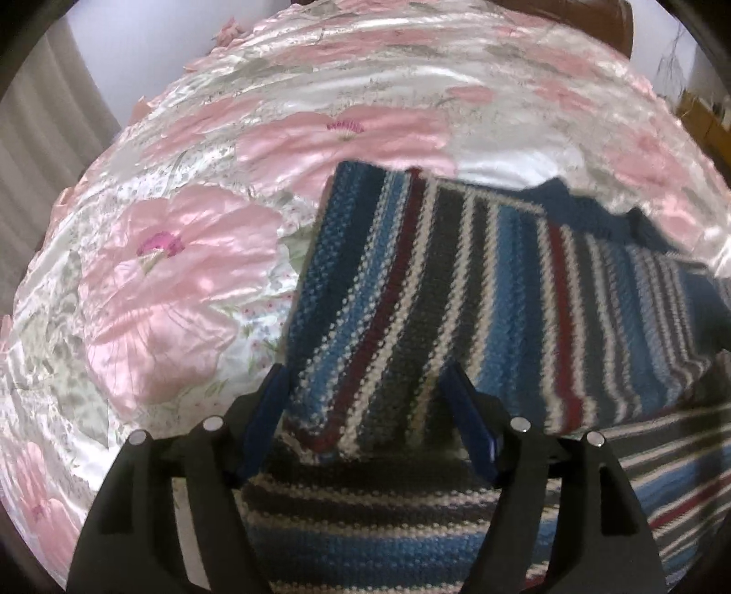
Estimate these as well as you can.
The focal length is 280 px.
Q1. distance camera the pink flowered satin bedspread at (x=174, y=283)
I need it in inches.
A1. 6.3

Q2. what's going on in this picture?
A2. a gripper with two dark fingers is over a striped knitted garment that's partly folded on a shiny floral bedspread.

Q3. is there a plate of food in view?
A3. no, there isn't

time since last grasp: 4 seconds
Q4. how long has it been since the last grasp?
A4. 4 seconds

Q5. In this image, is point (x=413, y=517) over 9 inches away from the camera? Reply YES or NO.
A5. NO

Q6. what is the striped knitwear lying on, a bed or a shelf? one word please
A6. bed

